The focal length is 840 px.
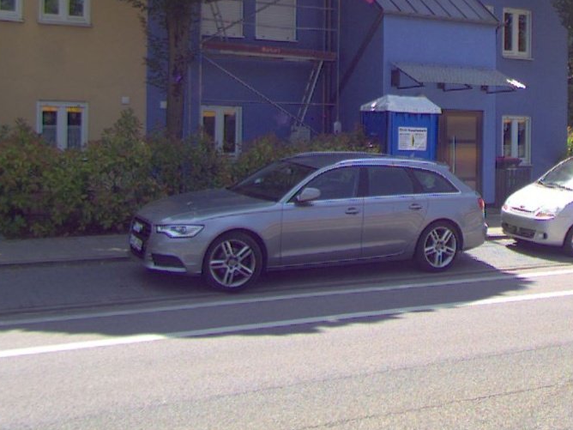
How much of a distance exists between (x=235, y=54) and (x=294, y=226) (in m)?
8.95

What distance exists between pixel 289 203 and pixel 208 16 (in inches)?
351

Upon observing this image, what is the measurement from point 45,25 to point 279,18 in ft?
16.2

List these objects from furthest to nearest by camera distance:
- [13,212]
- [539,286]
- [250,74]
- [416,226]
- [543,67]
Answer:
[543,67], [250,74], [13,212], [416,226], [539,286]

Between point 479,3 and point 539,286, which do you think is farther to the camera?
point 479,3

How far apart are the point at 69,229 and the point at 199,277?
401cm

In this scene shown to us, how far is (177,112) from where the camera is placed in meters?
18.0

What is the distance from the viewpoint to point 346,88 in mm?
18346

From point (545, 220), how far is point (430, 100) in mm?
4042

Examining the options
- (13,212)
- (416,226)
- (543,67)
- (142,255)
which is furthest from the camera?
(543,67)

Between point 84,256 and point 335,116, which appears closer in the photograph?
point 84,256

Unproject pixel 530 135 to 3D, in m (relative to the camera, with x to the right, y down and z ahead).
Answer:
(6.49, -2.01, 21.78)

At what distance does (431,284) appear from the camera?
9853mm

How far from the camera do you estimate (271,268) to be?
1097 centimetres

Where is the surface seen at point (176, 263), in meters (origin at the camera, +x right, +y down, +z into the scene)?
(-1.21, 0.51, 9.87)

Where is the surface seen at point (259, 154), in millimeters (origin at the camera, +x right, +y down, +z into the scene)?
(-429, -994, 14322)

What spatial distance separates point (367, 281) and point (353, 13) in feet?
29.9

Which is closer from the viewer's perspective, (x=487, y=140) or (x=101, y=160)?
(x=101, y=160)

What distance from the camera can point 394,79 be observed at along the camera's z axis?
17095 millimetres

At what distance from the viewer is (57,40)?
55.9 ft

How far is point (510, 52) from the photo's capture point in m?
21.3

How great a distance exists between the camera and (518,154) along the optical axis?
71.4ft

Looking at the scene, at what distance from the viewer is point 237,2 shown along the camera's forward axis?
60.3 feet
